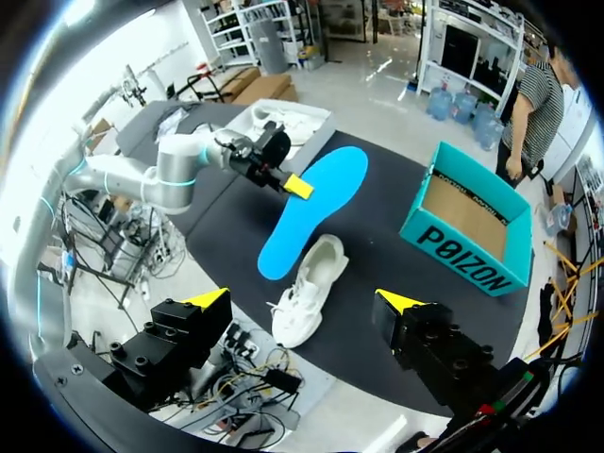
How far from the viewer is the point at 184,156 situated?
329mm

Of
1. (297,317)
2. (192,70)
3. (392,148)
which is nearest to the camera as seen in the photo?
(297,317)

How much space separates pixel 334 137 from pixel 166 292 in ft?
5.631

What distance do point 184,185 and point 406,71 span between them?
3917mm

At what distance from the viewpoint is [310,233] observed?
0.303m

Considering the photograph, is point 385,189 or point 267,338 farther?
point 267,338

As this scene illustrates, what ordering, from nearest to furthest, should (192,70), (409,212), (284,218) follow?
(284,218) → (409,212) → (192,70)

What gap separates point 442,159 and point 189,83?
8.820 feet

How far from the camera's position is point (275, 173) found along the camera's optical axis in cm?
32.6

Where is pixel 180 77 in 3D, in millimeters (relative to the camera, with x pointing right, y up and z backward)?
(-2842, 3345, -3042)

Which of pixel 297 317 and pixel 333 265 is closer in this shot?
pixel 297 317

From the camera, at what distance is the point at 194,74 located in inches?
129.60

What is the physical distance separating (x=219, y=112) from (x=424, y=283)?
127.4cm

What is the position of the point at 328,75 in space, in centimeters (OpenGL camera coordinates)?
(39.9, 233.1, -251.9)

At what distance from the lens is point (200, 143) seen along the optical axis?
362mm

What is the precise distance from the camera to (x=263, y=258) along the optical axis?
1.056 feet

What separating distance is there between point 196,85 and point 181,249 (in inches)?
178.92

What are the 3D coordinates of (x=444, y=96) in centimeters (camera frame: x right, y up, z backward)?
(153.4, 136.5, -143.4)

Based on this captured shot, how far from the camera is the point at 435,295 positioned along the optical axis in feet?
1.396

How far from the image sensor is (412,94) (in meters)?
2.061

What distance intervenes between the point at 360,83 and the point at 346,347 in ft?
10.058

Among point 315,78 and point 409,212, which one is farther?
point 315,78

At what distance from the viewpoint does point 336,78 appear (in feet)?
7.976
